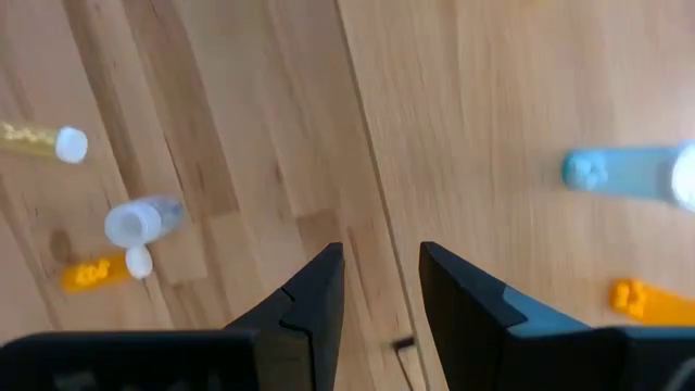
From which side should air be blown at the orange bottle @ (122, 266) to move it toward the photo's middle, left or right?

Left

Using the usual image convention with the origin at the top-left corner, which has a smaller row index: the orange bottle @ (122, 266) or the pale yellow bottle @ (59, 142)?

The pale yellow bottle

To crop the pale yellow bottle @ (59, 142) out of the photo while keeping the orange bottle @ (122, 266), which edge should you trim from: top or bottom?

Top

